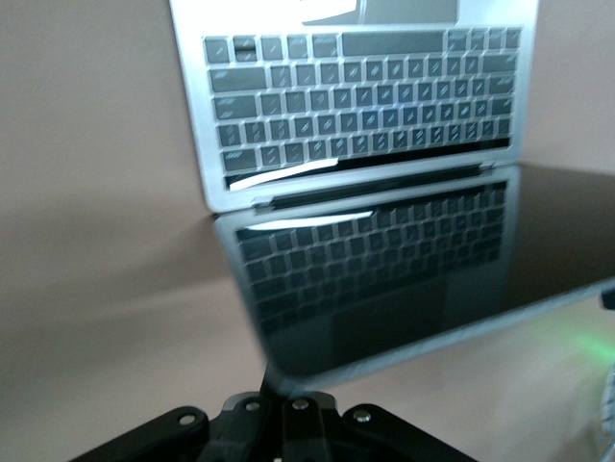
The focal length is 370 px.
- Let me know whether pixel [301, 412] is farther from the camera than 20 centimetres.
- no
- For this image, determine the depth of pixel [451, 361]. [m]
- 0.438 metres.
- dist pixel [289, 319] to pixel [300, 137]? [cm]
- Roughly 18.6 centimetres.
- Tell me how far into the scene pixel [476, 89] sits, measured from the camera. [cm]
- It's about 33.2 centimetres away.
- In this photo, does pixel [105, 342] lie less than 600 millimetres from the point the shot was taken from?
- yes
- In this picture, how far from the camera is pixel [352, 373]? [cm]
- Roughly 11.1 centimetres from the viewpoint.
